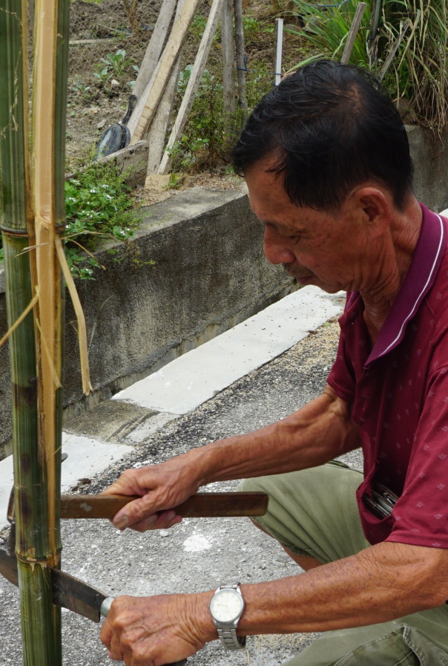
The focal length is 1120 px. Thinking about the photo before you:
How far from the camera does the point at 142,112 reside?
5.41 metres

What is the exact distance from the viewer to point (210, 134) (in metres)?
5.67

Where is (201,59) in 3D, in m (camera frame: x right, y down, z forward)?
(-0.11, -1.35, 5.56)

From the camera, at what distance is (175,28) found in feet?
17.9

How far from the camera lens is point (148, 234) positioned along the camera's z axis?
460 cm

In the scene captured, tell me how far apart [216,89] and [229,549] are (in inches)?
134

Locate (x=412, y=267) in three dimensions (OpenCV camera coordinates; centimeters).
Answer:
(31, -11, 185)

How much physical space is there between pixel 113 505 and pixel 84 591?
265 mm

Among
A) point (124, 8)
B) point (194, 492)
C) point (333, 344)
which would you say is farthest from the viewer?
point (124, 8)

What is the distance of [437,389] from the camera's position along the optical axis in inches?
67.7

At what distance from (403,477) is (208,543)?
3.77 ft

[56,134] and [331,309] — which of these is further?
[331,309]

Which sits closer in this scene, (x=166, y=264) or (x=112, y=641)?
(x=112, y=641)

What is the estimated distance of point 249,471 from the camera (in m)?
2.33

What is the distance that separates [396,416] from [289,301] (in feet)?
9.05

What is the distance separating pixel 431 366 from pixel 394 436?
0.82ft

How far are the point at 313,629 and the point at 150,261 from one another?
3.00 meters

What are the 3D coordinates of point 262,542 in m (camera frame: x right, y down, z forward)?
(0.11, 0.58, 3.09)

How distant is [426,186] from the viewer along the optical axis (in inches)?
251

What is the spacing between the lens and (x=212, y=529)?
10.4 ft

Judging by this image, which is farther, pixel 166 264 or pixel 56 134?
pixel 166 264

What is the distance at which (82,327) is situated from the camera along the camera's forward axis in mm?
1685

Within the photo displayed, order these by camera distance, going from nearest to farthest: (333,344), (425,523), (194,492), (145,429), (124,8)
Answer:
(425,523) → (194,492) → (145,429) → (333,344) → (124,8)
